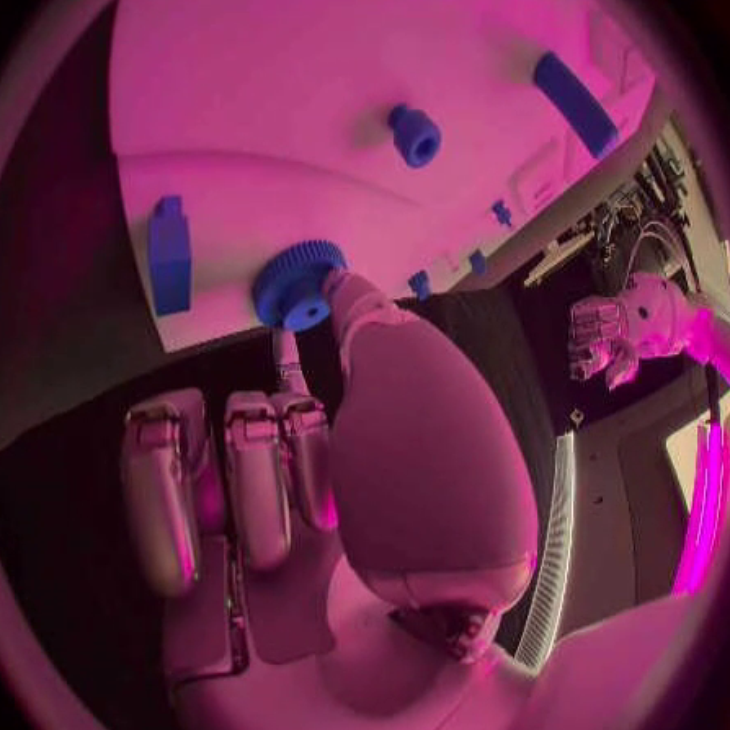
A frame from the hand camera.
Is point 454,208 more in the foreground than the blue gear at 296,281?
(1) Yes (2) No
2
Is point 311,186 more in the foreground than point 441,240?
(1) Yes (2) No
1
Is point 268,232 more in the foreground than point 214,218?
(1) Yes (2) No
2
Is point 417,222 more in the foreground than point 337,216?
(1) Yes (2) No
2
Find the real distance, not the image one, between point 214,218 and the blue gear at 296,281.
(1) 5.1 cm (2) 24.7 cm (3) 11.2 cm
1
how far is point 417,222 from point 441,240 in real life
(1) 9.5 cm (2) 15.9 cm (3) 5.6 cm (4) 3.3 cm
3
